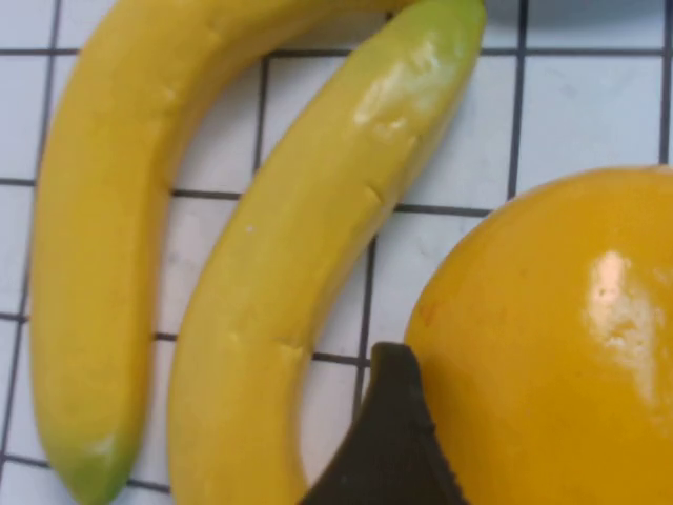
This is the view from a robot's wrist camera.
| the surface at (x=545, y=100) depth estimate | 18.0 cm |
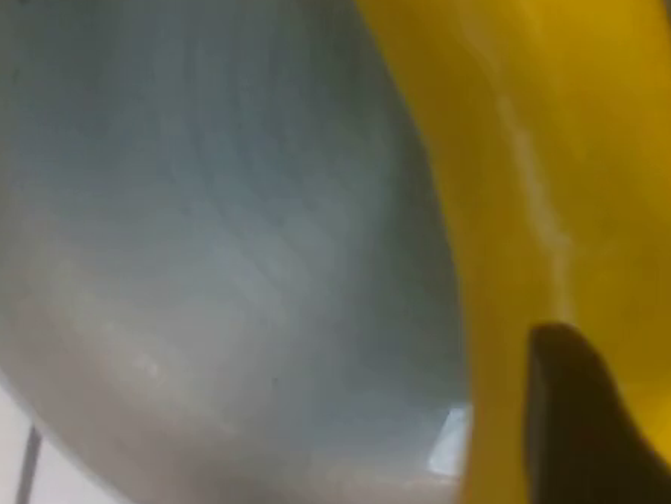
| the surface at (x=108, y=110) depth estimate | 15.5 cm |
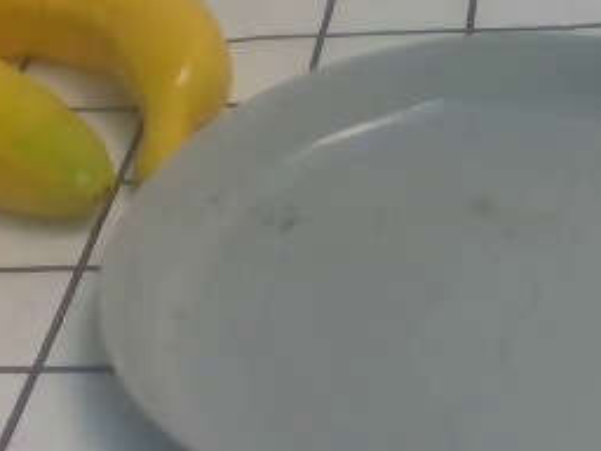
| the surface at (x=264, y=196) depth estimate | 39.6 cm |
